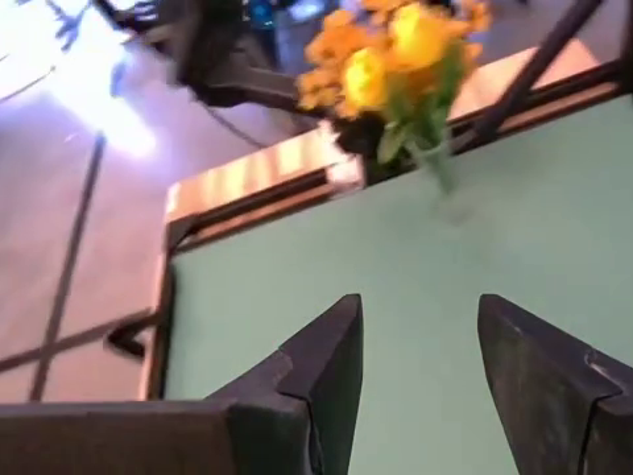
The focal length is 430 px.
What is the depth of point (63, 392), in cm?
161.5
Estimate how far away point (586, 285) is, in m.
0.473
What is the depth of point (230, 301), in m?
0.606
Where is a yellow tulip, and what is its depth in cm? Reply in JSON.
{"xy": [364, 79], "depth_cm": 33.6}
